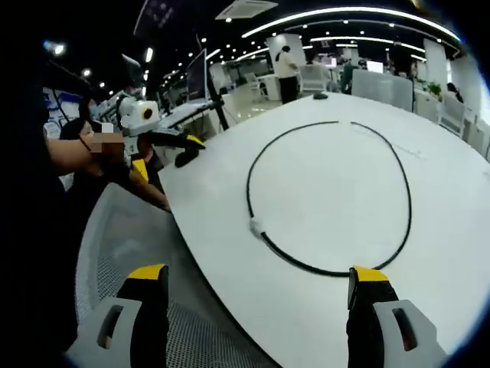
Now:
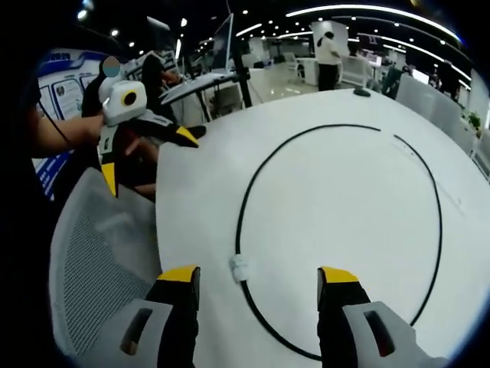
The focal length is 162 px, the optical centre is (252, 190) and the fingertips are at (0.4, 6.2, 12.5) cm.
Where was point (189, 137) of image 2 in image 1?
[198, 142]
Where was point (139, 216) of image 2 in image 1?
[157, 226]
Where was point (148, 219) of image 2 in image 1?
[167, 228]
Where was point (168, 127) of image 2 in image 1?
[178, 136]
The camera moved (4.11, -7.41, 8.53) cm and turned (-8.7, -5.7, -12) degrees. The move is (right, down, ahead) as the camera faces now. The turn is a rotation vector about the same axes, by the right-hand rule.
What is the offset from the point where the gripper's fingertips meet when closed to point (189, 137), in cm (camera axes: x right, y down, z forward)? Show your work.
Match in image 1: (198, 142)
Lens distortion: too large to triangulate
Depth by eye ≈ 24.9 cm
Right of the camera ≈ -10.6 cm
Down from the camera ≈ -8.9 cm
Offset = (right, down, depth) - fingertips = (-10.6, -8.9, 24.9) - (0.4, 6.2, 12.5) = (-11.0, -15.1, 12.4) cm
Would closing now pinch that exact spot? no
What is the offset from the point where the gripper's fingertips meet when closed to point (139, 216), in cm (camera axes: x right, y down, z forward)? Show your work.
Match in image 1: (157, 226)
Lens distortion: too large to triangulate
Depth by eye ≈ 26.5 cm
Right of the camera ≈ -22.5 cm
Down from the camera ≈ 5.2 cm
Offset = (right, down, depth) - fingertips = (-22.5, 5.2, 26.5) - (0.4, 6.2, 12.5) = (-22.9, -1.0, 14.0) cm
Would closing now pinch that exact spot? no
